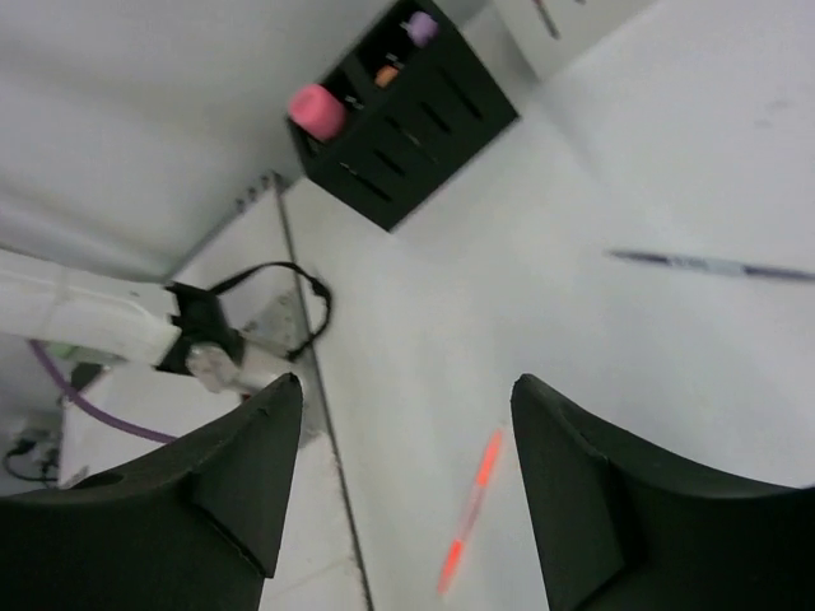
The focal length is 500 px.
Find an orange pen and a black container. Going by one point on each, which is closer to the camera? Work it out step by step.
Orange pen: pixel (490, 455), depth: about 41.4 cm
Black container: pixel (414, 130), depth: about 47.5 cm
Depths: 41.4 < 47.5
Closer: orange pen
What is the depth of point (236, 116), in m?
0.712
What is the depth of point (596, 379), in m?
0.384
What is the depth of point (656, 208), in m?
0.398
